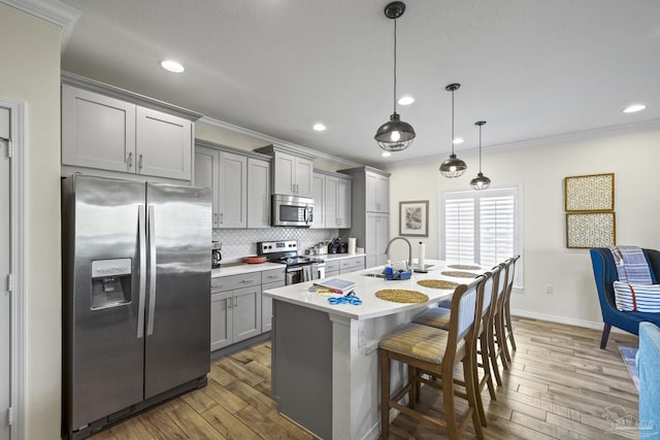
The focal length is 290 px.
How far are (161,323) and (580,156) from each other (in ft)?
17.6

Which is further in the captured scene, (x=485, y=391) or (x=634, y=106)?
(x=634, y=106)

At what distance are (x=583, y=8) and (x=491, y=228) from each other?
349 centimetres

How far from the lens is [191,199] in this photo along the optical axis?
2.39 m

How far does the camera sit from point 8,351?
65.1 inches

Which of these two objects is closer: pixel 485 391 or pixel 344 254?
pixel 485 391

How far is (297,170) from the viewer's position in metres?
4.32

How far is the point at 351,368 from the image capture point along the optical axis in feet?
5.61

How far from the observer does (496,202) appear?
4.65 m

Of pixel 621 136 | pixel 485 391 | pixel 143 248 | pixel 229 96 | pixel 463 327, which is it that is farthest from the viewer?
pixel 621 136

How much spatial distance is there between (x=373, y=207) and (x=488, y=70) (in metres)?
3.29

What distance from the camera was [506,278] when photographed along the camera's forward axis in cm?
273

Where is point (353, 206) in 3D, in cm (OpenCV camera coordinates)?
(44, -25, 550)

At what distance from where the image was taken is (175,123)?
105 inches

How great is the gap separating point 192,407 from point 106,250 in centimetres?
135

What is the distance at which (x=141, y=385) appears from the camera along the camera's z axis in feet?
7.01

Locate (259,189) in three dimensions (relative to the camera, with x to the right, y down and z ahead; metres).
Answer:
(-0.95, -0.41, 3.87)

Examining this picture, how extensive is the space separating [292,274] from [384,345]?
214 centimetres

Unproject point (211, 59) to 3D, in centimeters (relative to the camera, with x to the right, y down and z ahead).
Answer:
(-93, -126, 227)

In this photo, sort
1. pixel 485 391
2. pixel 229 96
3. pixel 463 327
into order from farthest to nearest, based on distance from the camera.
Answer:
pixel 229 96 > pixel 485 391 > pixel 463 327

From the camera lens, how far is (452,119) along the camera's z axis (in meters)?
3.49

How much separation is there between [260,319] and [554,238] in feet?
13.9

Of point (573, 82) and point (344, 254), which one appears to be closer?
point (573, 82)
